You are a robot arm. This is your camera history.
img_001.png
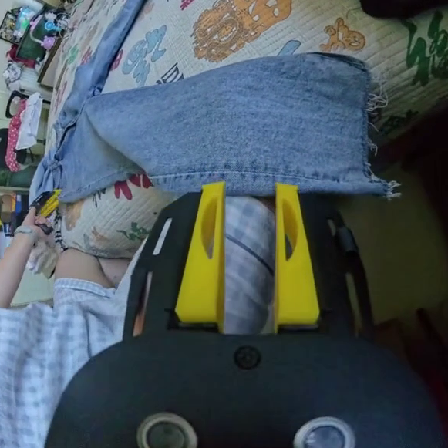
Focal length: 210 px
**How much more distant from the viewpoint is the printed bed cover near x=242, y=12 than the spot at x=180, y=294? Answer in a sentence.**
The range offset of the printed bed cover near x=242, y=12 beyond the spot at x=180, y=294 is 166 mm.

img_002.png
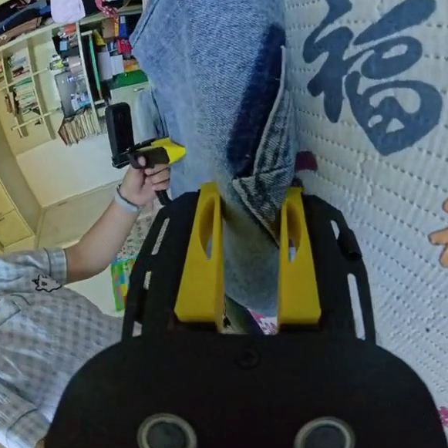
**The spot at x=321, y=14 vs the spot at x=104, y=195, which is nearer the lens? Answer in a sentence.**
Of the spot at x=321, y=14 and the spot at x=104, y=195, the shallower in depth is the spot at x=321, y=14.

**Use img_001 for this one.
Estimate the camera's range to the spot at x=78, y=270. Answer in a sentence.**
The camera sees the spot at x=78, y=270 at a depth of 505 mm.

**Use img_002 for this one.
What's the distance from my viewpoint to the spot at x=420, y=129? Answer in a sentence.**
Relative to the camera, the spot at x=420, y=129 sits at a depth of 61 mm.

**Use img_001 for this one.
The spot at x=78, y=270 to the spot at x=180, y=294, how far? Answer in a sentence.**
The distance of the spot at x=78, y=270 from the spot at x=180, y=294 is about 580 mm.

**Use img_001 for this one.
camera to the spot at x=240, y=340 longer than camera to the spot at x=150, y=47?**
No

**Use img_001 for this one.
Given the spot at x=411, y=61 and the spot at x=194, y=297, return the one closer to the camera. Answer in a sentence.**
Of the spot at x=411, y=61 and the spot at x=194, y=297, the one in front from the camera's view is the spot at x=194, y=297.

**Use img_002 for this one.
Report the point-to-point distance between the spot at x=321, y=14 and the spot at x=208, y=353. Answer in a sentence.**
A straight line from the spot at x=321, y=14 to the spot at x=208, y=353 would be 153 mm long.

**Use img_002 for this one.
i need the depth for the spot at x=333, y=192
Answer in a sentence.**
The distance from the camera to the spot at x=333, y=192 is 128 mm.

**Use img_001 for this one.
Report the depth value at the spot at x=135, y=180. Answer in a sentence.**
The range from the camera to the spot at x=135, y=180 is 377 mm.

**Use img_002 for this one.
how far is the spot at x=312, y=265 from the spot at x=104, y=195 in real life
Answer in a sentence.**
The spot at x=312, y=265 lies at a distance from the spot at x=104, y=195 of about 3363 mm.

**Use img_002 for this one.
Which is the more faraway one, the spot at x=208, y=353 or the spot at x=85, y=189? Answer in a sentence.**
Of the spot at x=208, y=353 and the spot at x=85, y=189, the one farther from the camera is the spot at x=85, y=189.

